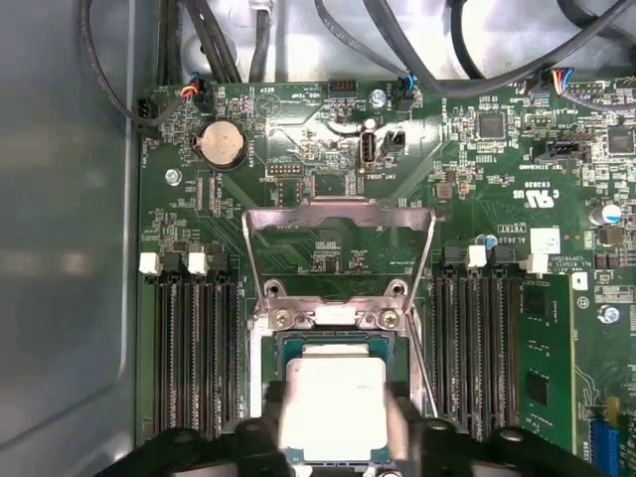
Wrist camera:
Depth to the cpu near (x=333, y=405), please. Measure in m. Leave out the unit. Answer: 0.163
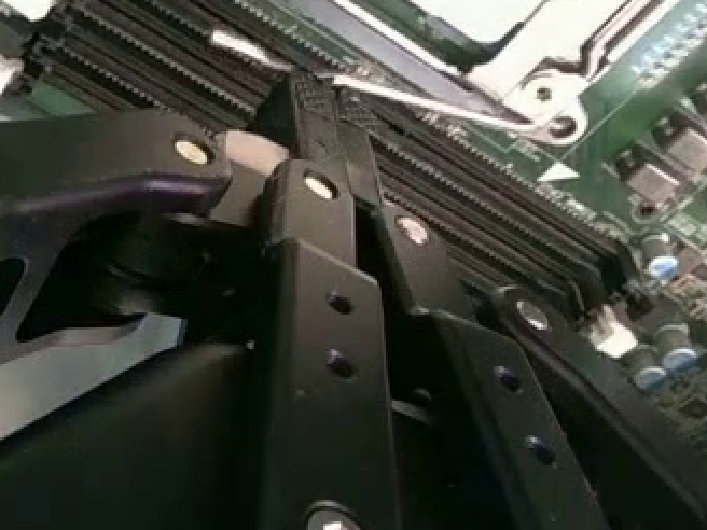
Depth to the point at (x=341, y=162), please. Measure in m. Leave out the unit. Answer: 0.134
